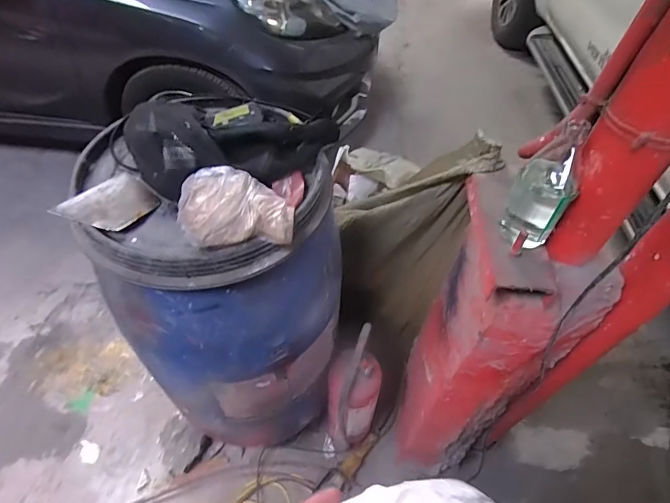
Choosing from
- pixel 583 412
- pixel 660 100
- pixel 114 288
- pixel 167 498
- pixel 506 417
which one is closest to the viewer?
pixel 660 100

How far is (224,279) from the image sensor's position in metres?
0.620

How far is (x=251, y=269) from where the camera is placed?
628mm

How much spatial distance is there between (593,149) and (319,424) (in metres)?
1.218

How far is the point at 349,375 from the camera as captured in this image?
3.322 feet

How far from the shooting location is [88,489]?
4.326 feet

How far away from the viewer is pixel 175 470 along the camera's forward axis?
1.252 m

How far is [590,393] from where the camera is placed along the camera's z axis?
1.592m

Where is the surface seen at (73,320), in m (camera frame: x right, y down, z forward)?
(-1.027, 0.269, 1.678)

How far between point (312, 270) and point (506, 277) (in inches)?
12.85

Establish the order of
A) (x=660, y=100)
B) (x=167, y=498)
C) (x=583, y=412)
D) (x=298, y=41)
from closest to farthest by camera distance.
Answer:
1. (x=660, y=100)
2. (x=167, y=498)
3. (x=583, y=412)
4. (x=298, y=41)

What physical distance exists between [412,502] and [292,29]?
1.985 metres

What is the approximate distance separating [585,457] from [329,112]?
66.93 inches

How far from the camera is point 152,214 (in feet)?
2.244

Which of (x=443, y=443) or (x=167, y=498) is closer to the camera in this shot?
(x=443, y=443)

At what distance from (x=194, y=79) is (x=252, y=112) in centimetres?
125.3

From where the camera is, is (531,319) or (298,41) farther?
(298,41)

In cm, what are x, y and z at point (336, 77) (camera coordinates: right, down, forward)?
(0.8, -79.3, 194.8)

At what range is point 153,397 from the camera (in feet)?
4.787

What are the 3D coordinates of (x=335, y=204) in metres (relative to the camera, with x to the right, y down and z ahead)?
(0.001, -0.136, 1.243)

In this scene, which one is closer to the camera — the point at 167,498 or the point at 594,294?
the point at 594,294

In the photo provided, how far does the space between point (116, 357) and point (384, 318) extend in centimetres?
107.7

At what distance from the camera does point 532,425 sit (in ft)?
4.621
